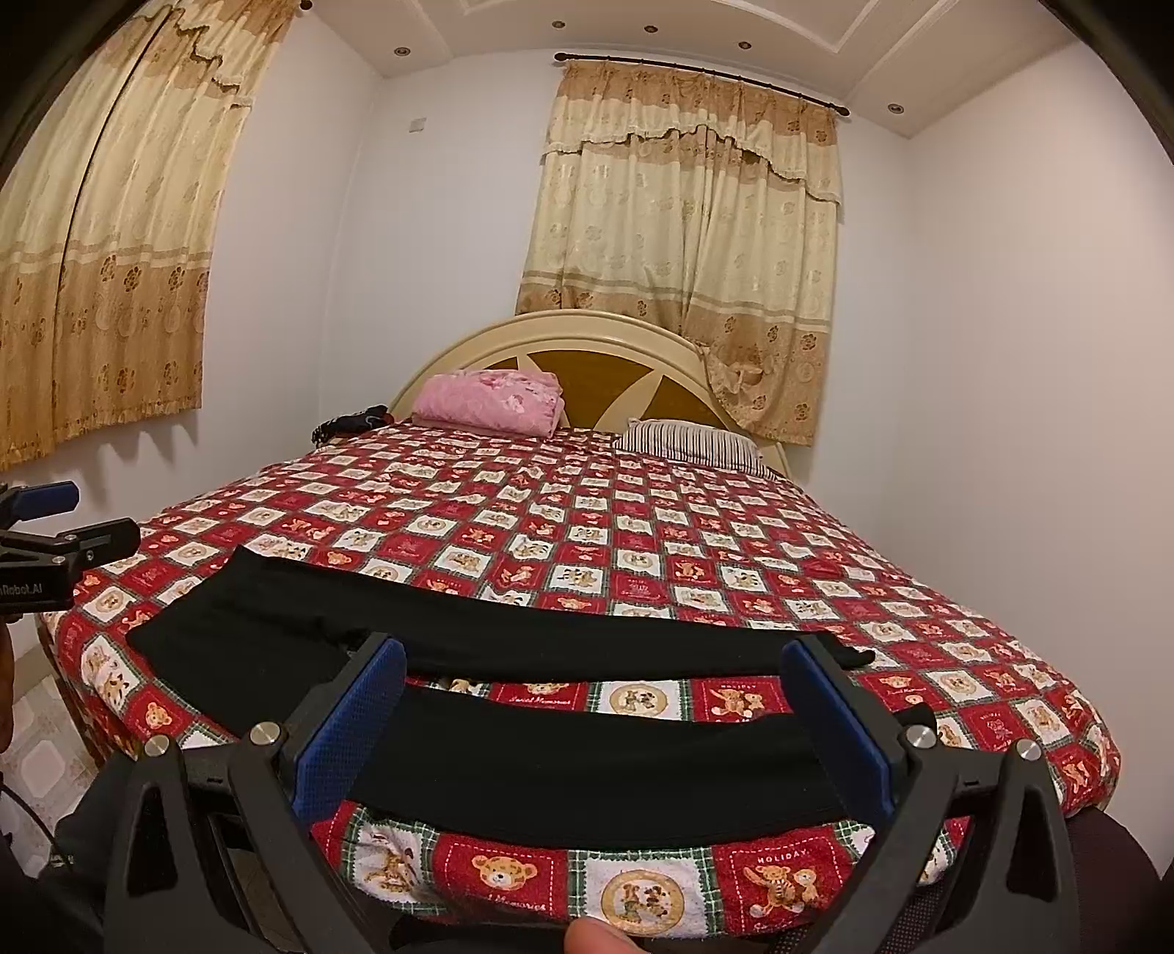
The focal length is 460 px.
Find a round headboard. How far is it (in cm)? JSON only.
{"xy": [621, 369], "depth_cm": 190.7}
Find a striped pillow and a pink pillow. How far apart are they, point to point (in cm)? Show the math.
Striped pillow: at (687, 442), depth: about 169.6 cm
Pink pillow: at (515, 402), depth: about 164.9 cm
Difference in the image plane: about 66.4 cm
Depth difference = 169.6 - 164.9 = 4.7 cm
Straight-line distance = sqrt(difference in the image plane^2 + depth difference^2) = sqrt(66.4^2 + 4.7^2) = 66.6 cm
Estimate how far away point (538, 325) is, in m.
1.897
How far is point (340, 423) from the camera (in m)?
1.745
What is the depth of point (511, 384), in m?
1.713
